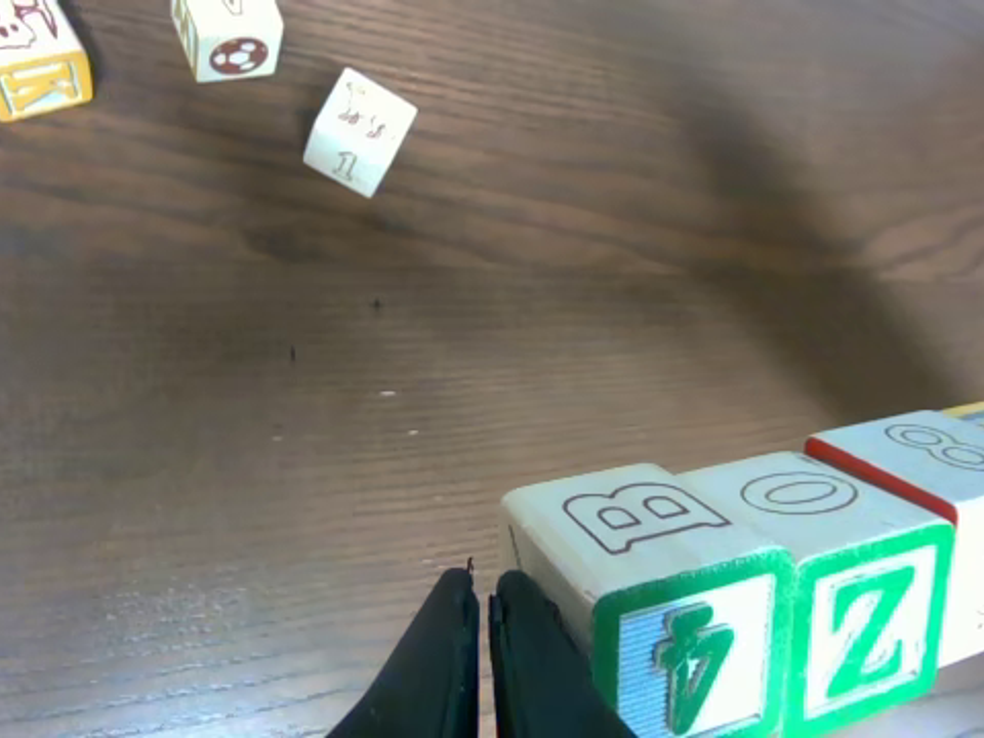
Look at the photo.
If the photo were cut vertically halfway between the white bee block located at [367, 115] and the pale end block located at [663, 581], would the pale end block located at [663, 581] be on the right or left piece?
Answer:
right
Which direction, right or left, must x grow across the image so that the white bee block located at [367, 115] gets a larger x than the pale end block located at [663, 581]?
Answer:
left
